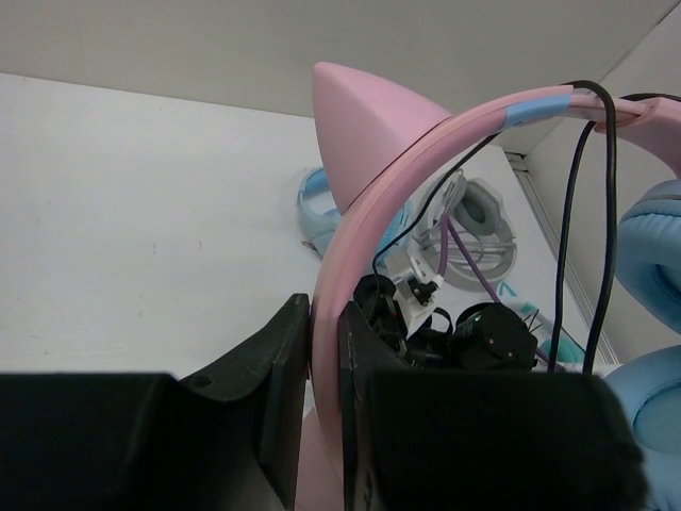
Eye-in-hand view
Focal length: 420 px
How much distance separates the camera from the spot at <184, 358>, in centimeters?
54.0cm.
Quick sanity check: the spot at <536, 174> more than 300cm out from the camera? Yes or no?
No.
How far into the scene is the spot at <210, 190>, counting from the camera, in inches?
26.9in.
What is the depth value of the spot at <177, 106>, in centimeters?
74.7cm.
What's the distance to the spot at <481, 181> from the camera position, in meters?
0.793m.
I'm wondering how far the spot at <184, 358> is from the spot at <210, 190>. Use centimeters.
28.0cm.
